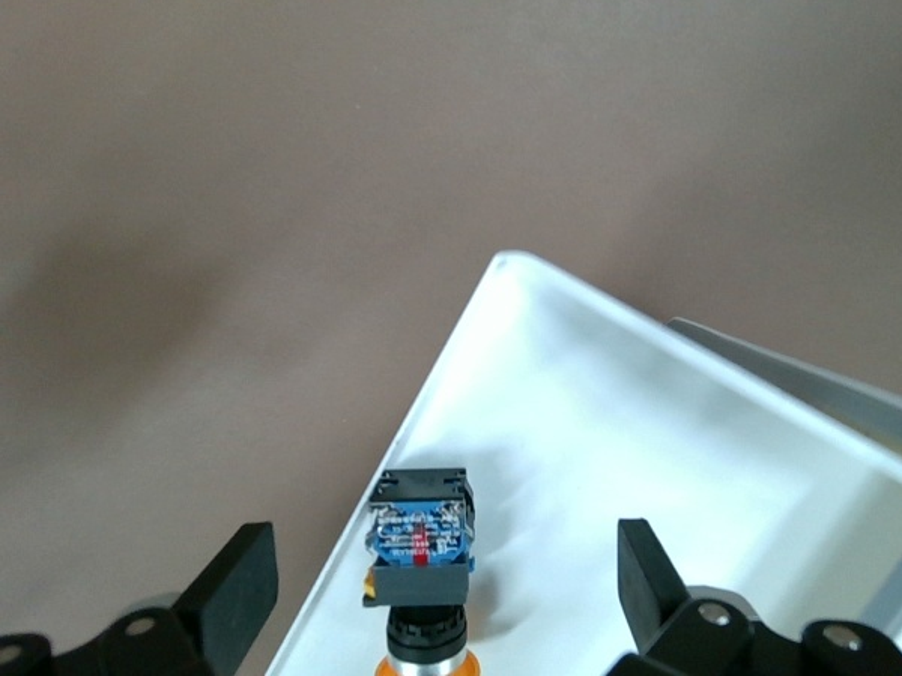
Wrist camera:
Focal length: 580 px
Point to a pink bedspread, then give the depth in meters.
I don't see the pink bedspread anywhere in the frame.

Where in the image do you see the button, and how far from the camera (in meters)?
<423, 552>, 0.218 meters

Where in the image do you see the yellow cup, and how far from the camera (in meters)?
I can't find the yellow cup in this picture.

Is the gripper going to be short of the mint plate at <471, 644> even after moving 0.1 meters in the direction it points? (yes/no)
I can't see the mint plate here.

